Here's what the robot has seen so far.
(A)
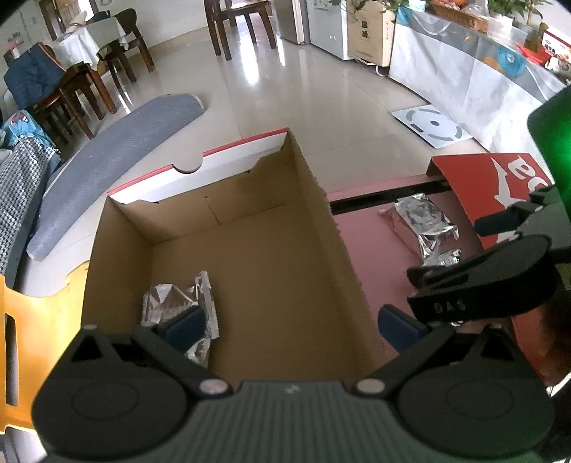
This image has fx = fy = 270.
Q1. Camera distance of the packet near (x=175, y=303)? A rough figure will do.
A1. 271 mm.

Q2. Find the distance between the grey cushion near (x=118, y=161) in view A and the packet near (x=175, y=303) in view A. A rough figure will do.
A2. 922 mm.

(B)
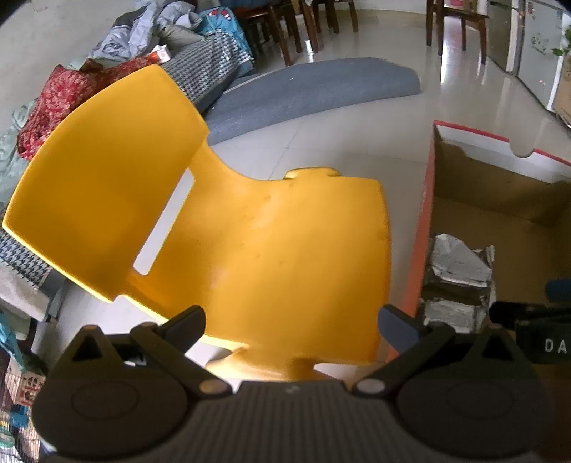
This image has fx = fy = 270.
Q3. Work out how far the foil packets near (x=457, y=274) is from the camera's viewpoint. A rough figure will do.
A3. 237 mm.

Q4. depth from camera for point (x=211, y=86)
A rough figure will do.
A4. 1066 mm.

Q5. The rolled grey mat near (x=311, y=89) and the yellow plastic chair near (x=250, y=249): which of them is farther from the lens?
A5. The rolled grey mat.

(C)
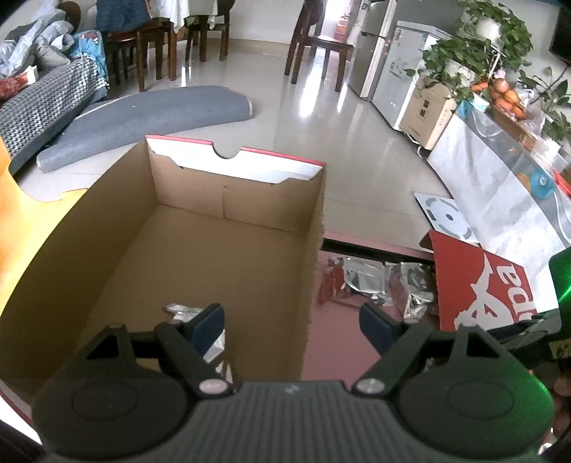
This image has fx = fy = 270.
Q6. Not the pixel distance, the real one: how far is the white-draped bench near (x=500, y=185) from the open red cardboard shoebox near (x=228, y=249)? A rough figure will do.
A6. 1009 mm.

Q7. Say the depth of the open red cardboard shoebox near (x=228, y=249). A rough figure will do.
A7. 336 mm.

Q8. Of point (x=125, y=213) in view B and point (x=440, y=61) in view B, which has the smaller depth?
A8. Point (x=125, y=213) in view B.

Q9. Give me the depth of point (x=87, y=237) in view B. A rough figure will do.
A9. 207 mm.

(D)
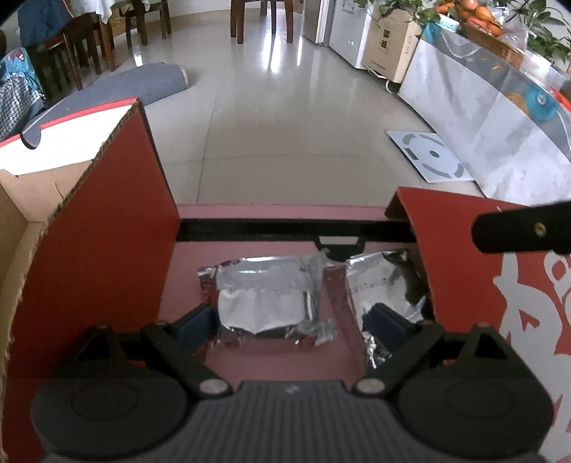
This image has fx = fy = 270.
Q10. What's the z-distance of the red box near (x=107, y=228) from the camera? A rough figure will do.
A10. 108 mm.

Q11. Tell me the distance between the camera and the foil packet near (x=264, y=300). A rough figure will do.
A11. 155 mm.

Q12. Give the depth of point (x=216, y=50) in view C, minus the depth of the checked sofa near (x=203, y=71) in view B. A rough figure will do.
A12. 1376 mm.

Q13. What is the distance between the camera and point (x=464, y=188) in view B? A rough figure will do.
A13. 294 mm.

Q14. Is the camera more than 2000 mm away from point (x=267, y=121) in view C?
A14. No.

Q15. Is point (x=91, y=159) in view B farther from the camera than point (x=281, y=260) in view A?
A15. No.

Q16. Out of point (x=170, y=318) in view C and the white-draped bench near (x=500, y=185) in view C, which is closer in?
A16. Point (x=170, y=318) in view C.

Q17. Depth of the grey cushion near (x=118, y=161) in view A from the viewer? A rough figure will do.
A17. 868 mm.

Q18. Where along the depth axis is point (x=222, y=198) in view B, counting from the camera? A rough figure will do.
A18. 398 mm.

